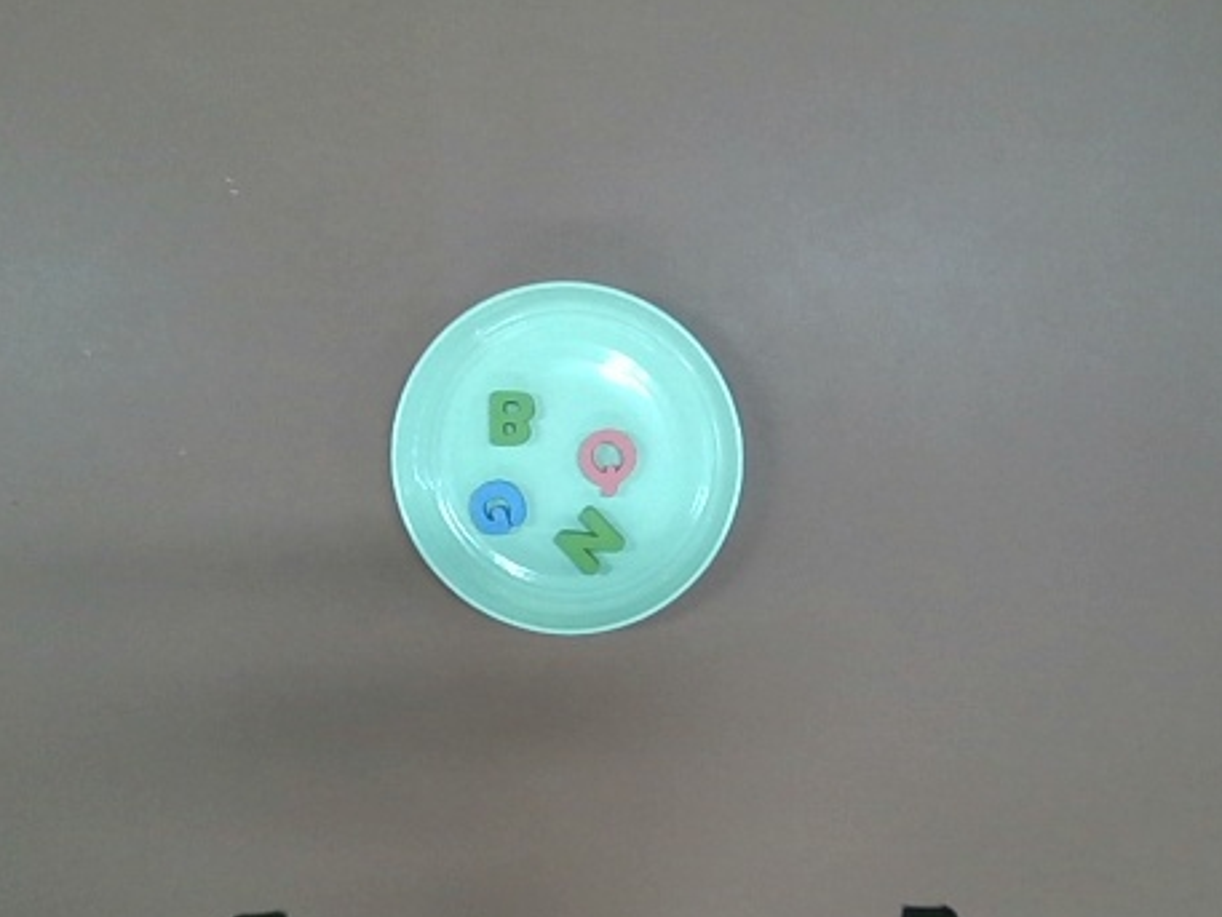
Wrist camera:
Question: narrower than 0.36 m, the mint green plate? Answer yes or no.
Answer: Yes.

